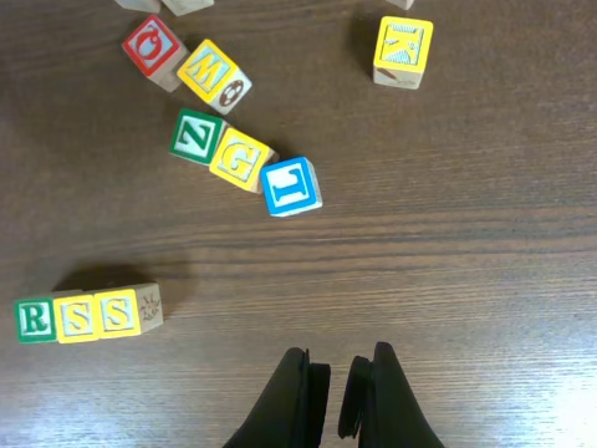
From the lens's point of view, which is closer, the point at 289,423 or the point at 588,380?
the point at 289,423

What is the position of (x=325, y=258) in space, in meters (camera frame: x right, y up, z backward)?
(0.019, -0.023, -0.275)

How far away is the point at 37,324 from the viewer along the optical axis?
0.912 ft

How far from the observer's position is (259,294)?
283mm

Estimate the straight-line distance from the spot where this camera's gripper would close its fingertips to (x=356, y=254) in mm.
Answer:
181

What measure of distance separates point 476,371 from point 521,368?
2.8cm

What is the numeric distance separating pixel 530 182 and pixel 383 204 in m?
0.094

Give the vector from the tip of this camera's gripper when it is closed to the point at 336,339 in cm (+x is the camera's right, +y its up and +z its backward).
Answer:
(2.3, -4.4, -17.9)

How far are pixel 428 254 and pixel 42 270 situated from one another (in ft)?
0.935

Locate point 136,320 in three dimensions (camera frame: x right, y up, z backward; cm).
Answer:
(-10.5, -6.3, -26.6)

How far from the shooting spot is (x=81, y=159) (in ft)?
1.007

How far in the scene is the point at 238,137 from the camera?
0.832 feet

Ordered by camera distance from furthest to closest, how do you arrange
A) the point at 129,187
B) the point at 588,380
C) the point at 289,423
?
the point at 129,187 → the point at 588,380 → the point at 289,423

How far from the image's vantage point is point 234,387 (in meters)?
0.287

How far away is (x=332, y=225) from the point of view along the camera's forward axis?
274mm

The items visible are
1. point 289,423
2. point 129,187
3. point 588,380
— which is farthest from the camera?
point 129,187

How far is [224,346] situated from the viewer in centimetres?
28.8

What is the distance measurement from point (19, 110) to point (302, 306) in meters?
0.266

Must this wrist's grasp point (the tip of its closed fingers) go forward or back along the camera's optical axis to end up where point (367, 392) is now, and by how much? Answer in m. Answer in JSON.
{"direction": "back", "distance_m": 0.022}

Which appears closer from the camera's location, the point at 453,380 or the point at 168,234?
the point at 453,380

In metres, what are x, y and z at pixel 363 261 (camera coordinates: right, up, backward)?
(0.044, -0.025, -0.270)

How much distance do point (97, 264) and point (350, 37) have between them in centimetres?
24.4

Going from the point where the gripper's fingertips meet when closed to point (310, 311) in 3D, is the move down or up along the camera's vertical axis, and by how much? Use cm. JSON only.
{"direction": "down", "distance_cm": 2.5}

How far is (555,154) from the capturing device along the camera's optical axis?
0.249 meters

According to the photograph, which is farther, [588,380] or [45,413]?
[45,413]

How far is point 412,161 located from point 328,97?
0.071 metres

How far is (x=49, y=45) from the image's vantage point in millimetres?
313
